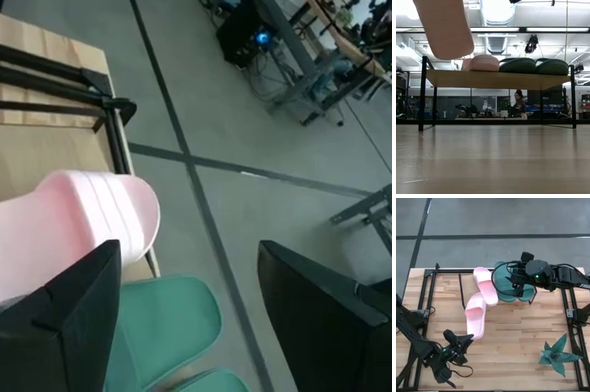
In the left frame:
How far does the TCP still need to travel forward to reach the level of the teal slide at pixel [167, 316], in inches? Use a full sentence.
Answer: The forward distance from the fingertips along the gripper's pointing direction to the teal slide at pixel [167, 316] is 6.8 inches.
